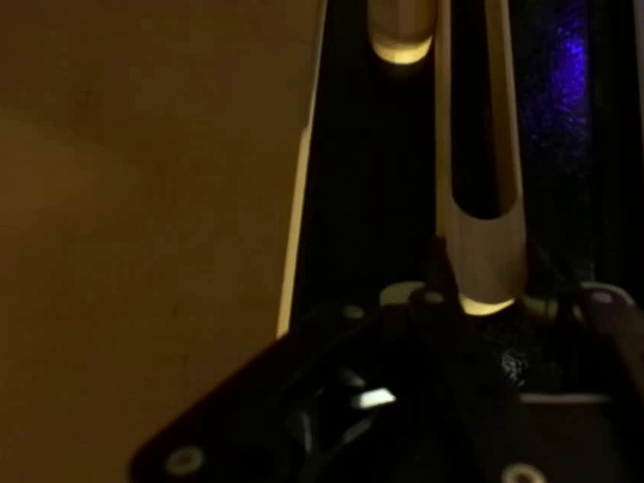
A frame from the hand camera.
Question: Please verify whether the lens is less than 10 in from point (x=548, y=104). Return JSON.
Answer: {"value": true}

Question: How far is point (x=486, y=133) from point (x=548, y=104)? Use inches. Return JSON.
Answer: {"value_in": 2.0}

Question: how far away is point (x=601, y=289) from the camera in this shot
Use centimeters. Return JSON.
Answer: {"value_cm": 12.5}

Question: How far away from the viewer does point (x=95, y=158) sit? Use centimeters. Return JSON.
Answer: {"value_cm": 18.3}

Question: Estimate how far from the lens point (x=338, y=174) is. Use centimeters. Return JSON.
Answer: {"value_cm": 19.9}

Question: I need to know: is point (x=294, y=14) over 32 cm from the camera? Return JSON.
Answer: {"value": false}

